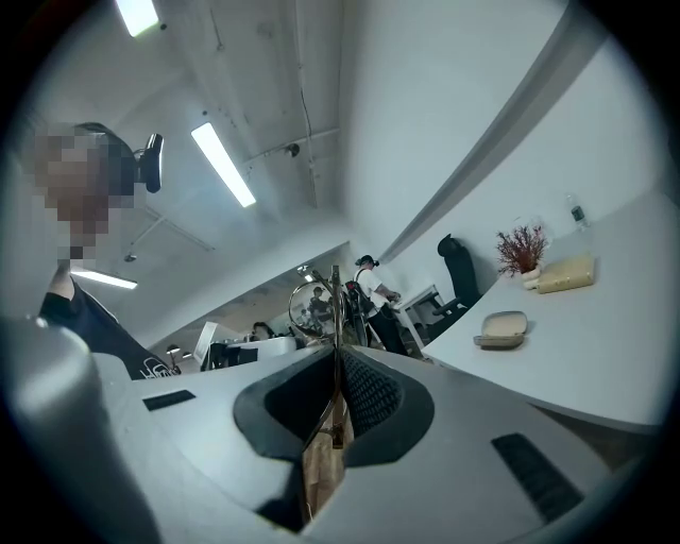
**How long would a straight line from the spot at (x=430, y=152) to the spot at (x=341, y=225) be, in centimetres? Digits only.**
234.6

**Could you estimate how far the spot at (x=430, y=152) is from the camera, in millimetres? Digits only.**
921

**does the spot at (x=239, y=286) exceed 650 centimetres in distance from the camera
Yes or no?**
no

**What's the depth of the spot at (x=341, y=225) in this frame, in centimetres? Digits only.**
318.1

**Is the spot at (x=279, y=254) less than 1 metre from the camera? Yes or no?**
no

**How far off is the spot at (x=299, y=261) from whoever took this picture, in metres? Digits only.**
2.959

